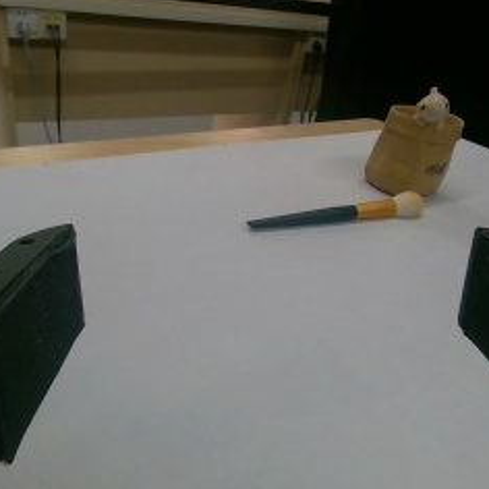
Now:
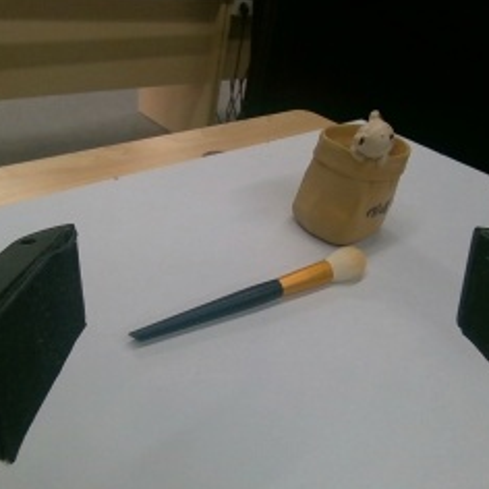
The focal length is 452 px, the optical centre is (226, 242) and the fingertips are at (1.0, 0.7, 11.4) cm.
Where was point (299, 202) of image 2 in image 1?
[370, 163]
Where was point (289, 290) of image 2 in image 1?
[362, 214]
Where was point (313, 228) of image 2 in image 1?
[382, 184]
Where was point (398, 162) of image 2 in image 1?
[453, 130]
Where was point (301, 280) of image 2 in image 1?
[372, 209]
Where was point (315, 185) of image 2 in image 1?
[384, 148]
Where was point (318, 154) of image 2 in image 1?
[387, 123]
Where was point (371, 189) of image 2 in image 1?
[430, 150]
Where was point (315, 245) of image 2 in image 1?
[384, 195]
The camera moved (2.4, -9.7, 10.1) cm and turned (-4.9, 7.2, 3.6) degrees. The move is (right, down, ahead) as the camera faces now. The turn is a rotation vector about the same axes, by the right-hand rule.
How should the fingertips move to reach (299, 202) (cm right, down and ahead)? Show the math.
Same point in image 1: (370, 163)
Lens distortion: small
Corrected for the turn = (370, 163) rotated by (4.9, -7.2, -3.6) degrees = (305, 118)
Disparity in y = 118 - 202 = -84 px
Pixels from centre = 118 - 242 = -124 px
Depth = (focal length * move down - pixels from centre * move ahead) / disparity = (452 * (-9.7) - (-124) * 10.1) / (-84) = (-4384.4 - (-1252.4)) / (-84) = -3132 / (-84) = 37.3 cm
Right of the camera = (x - centre x) * depth / focal length = (299 - 226) * 37.3 / 452 = 6.0 cm
Down from the camera = (y - centre y) * depth / focal length = (202 - 242) * 37.3 / 452 = -3.3 cm
From the fingertips = (right, down, depth) - fingertips = (6.0, -3.3, 37.3) - (1.0, 0.7, 11.4) = (5.0, -4.0, 25.9) cm
Between the fingers? no
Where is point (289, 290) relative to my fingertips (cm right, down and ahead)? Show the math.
Same point in image 1: (362, 214)
Lens distortion: small
Corrected for the turn = (362, 214) rotated by (4.9, -7.2, -3.6) degrees = (300, 170)
Disparity in y = 170 - 290 = -120 px
Pixels from centre = 170 - 242 = -72 px
Depth = (focal length * move down - pixels from centre * move ahead) / disparity = (452 * (-9.7) - (-72) * 10.1) / (-120) = (-4384.4 - (-727.2)) / (-120) = -3657.2 / (-120) = 30.5 cm
Right of the camera = (x - centre x) * depth / focal length = (289 - 226) * 30.5 / 452 = 4.3 cm
Down from the camera = (y - centre y) * depth / focal length = (290 - 242) * 30.5 / 452 = 3.2 cm
From the fingertips = (right, down, depth) - fingertips = (4.3, 3.2, 30.5) - (1.0, 0.7, 11.4) = (3.3, 2.5, 19.1) cm
Between the fingers? no
